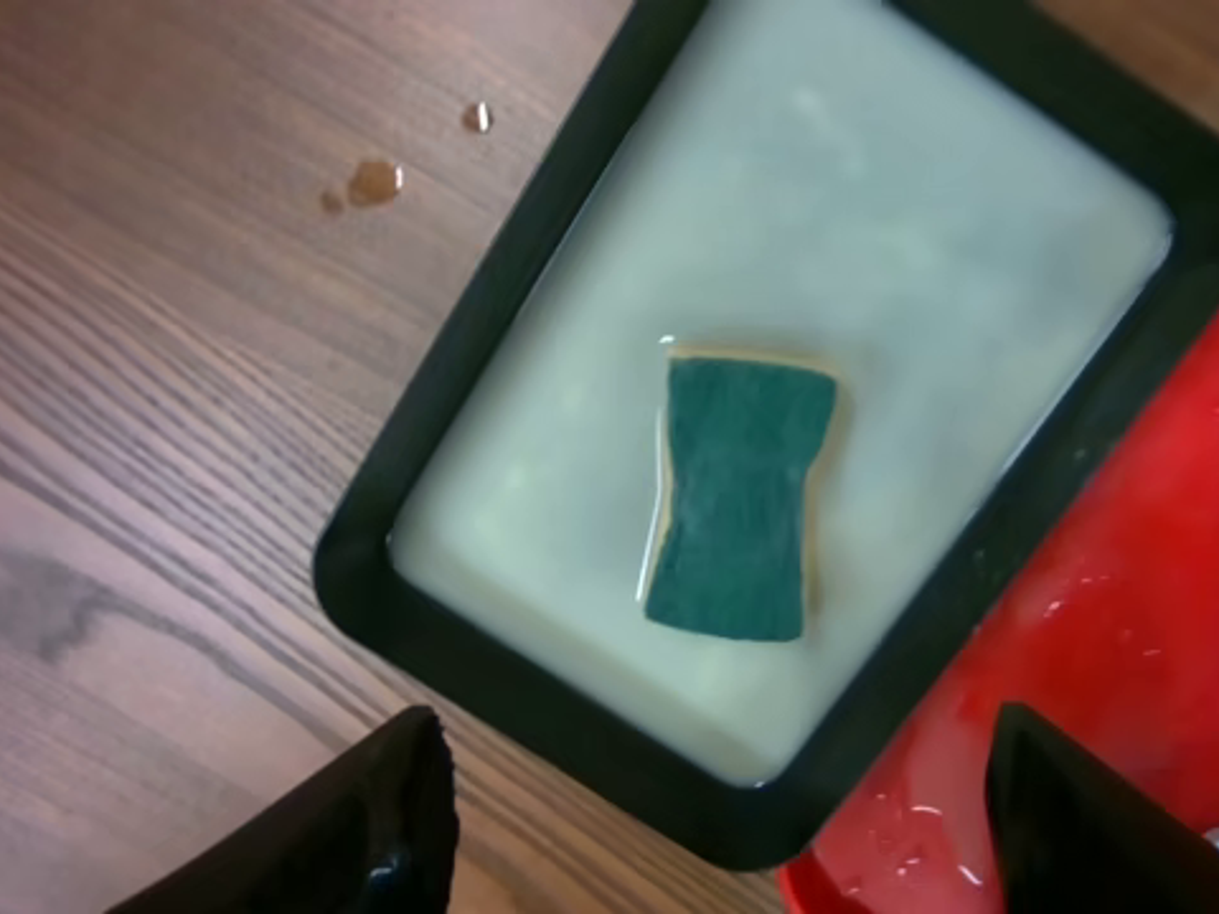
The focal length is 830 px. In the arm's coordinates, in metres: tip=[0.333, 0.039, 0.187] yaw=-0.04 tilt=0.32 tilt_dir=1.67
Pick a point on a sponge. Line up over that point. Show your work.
Sponge: pixel (750, 404)
Going straight down, the gripper lands at: (743, 494)
Gap right in the picture: about 0.002 m
Gap up in the picture: about 0.028 m
Picture right, in the arm's axes = (cos(yaw), sin(yaw)) = (cos(-0.04), sin(-0.04)) = (0.999, -0.040)
Picture up, in the arm's axes = (-sin(yaw), cos(yaw)) = (0.040, 0.999)
Move = gap right * picture right + gap up * picture up = 0.002 * (0.999, -0.040) + 0.028 * (0.040, 0.999) = (0.003, 0.028) m
Target = tip + move = (0.333, 0.039) + (0.003, 0.028) = (0.336, 0.067) m
Length of the move = sqrt(0.003^2 + 0.028^2) = 0.028 m
Lined up before moving (within 0.02 m)? 0.028 >= 0.02, so no
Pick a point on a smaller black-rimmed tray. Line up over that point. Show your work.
Smaller black-rimmed tray: pixel (745, 826)
Going straight down, the gripper lands at: (743, 494)
Gap right in the picture: about 0.003 m
Gap up in the picture: about -0.119 m
Picture right, in the arm's axes = (cos(yaw), sin(yaw)) = (cos(-0.04), sin(-0.04)) = (0.999, -0.040)
Picture up, in the arm's axes = (-sin(yaw), cos(yaw)) = (0.040, 0.999)
Move = gap right * picture right + gap up * picture up = 0.003 * (0.999, -0.040) + (-0.119) * (0.040, 0.999) = (-0.002, -0.119) m
Target = tip + move = (0.333, 0.039) + (-0.002, -0.119) = (0.331, -0.080) m
Length of the move = sqrt((-0.002)^2 + (-0.119)^2) = 0.119 m
Lined up before moving (within 0.02 m)? 0.119 >= 0.02, so no
